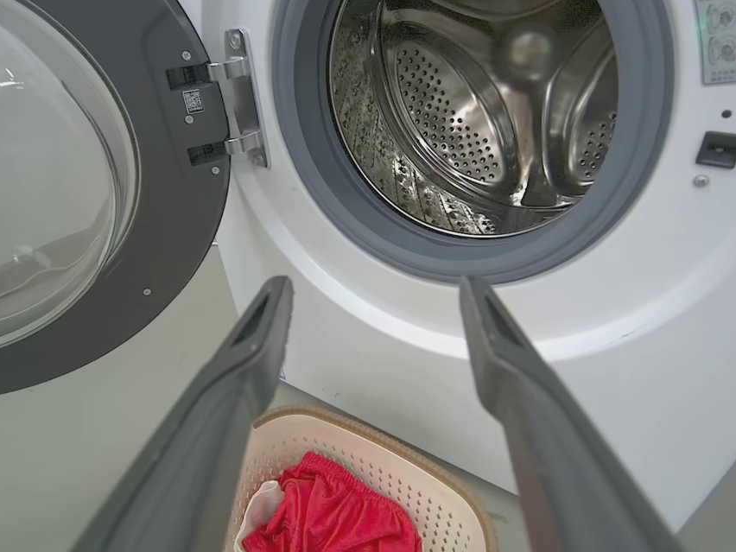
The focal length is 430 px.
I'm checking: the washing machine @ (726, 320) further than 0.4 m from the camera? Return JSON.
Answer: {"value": false}
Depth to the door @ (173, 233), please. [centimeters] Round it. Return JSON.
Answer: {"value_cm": 44}
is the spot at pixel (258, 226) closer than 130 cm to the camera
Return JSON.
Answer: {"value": true}
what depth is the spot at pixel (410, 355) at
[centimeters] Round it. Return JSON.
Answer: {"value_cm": 50}
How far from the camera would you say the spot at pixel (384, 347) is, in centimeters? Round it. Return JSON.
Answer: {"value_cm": 52}
